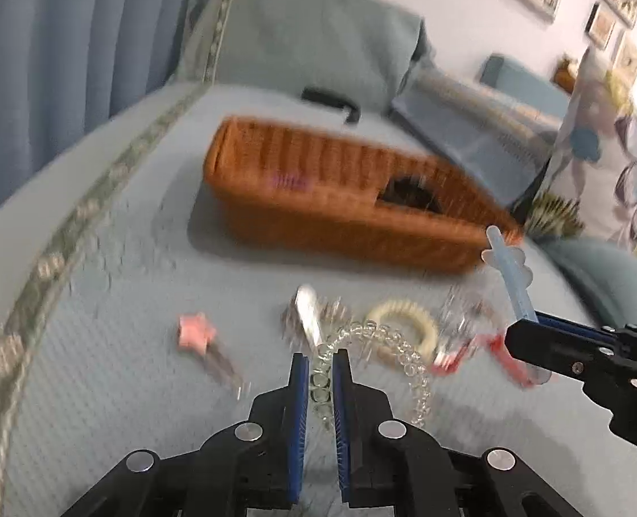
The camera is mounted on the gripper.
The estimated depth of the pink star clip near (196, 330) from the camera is 0.186 metres.
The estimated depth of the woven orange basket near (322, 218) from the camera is 0.246 metres.
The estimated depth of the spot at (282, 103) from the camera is 0.856 metres.
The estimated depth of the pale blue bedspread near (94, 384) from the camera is 0.151 metres.
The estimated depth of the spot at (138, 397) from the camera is 0.154 metres.
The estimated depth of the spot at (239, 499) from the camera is 0.059 metres.
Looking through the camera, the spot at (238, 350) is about 0.198 metres away.
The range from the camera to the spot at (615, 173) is 0.424 metres.
